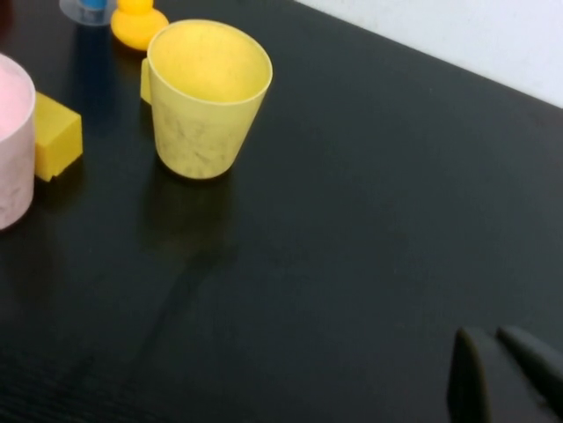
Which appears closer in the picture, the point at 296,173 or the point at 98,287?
the point at 98,287

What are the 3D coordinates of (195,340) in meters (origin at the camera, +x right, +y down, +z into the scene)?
(-0.048, 0.074, 0.323)

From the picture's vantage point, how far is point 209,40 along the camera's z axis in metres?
0.388

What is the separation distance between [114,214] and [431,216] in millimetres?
254

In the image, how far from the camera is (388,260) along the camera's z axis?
404 mm

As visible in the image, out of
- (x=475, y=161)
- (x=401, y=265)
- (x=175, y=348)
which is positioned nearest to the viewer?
(x=175, y=348)

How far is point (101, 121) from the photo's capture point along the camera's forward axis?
411mm

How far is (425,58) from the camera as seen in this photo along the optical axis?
1.953 feet

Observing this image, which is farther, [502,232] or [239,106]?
[502,232]

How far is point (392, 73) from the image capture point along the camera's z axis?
55.9 cm

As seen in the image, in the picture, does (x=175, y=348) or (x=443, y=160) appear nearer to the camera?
(x=175, y=348)

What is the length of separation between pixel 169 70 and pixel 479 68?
386 mm

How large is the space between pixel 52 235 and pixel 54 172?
5.0 centimetres

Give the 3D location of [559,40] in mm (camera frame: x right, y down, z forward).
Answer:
(305, -189, 572)

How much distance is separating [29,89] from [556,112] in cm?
54.7

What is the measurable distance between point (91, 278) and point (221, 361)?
0.094m

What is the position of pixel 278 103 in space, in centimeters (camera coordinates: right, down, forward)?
(0.4, -10.3, 48.0)

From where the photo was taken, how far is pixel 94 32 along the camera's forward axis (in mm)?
473

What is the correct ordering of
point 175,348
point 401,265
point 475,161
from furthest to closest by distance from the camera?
point 475,161, point 401,265, point 175,348

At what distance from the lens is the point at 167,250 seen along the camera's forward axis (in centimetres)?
35.5

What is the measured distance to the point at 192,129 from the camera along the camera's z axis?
0.354 metres

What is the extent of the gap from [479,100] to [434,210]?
0.631ft

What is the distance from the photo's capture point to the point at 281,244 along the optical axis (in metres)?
0.384
